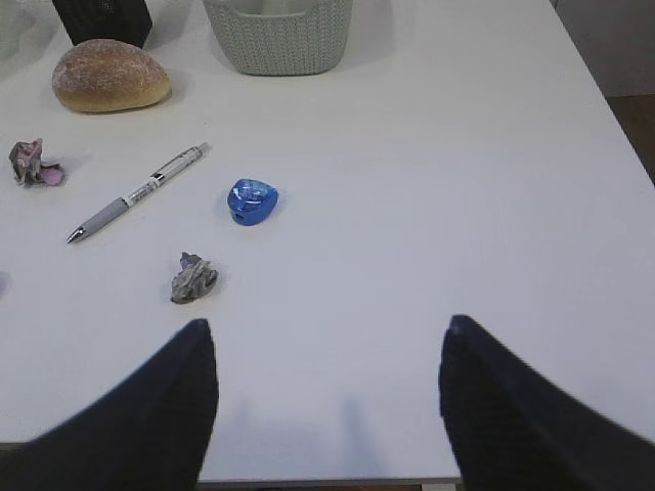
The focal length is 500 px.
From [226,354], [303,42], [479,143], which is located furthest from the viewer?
[303,42]

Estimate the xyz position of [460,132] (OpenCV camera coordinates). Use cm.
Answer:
(12.4, -8.9, 47.7)

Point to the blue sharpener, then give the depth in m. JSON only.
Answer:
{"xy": [253, 199], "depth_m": 0.414}

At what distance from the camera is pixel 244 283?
38.5 cm

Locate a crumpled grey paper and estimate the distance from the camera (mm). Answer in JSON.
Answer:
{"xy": [192, 279], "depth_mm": 371}

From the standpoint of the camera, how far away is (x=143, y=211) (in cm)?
43.7

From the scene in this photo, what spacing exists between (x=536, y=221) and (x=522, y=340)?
0.109 m

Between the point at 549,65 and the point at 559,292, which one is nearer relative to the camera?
the point at 559,292

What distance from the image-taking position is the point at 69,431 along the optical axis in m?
0.074

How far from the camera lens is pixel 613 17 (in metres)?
1.311

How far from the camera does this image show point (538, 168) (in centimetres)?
44.3

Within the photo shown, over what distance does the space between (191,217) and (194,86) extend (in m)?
0.187

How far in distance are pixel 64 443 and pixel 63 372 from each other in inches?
12.64

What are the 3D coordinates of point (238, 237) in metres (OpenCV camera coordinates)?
(-0.074, 0.009, 0.413)

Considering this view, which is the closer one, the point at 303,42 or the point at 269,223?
the point at 269,223

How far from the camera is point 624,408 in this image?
1.027ft

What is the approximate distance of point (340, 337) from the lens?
0.353 meters

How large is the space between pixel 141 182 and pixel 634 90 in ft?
5.010

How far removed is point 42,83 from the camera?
0.563m
